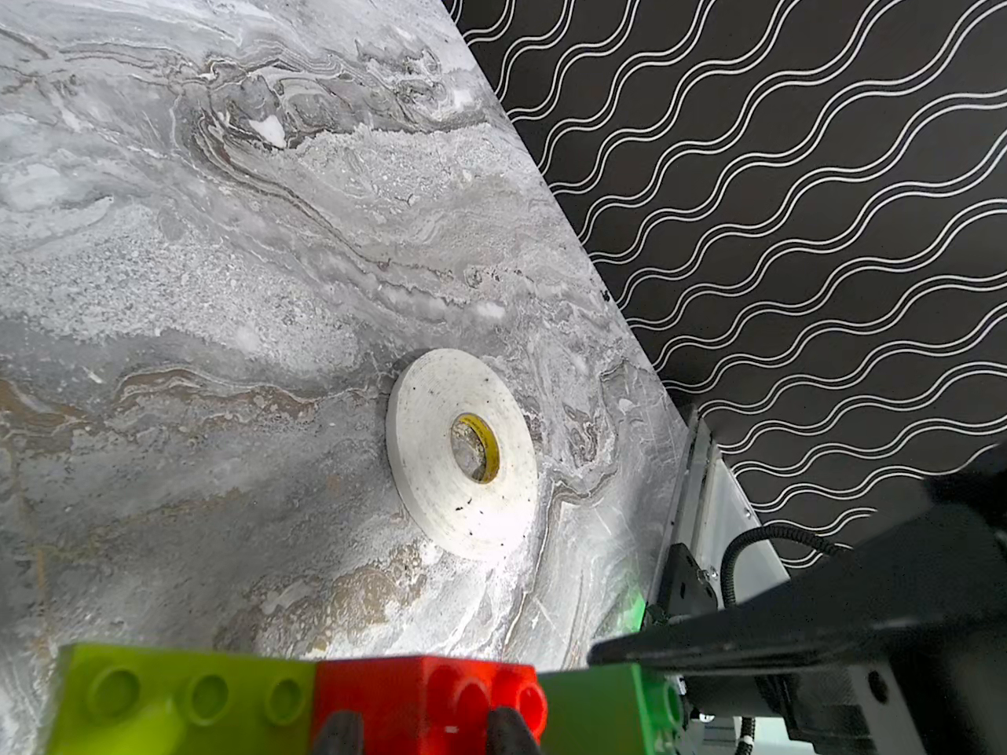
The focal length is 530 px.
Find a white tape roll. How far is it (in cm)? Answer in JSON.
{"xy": [474, 510], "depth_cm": 30.0}
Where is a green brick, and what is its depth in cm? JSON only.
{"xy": [181, 732], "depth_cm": 9.8}
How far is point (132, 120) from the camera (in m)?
0.24
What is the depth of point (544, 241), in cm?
47.9
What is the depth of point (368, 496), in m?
0.27
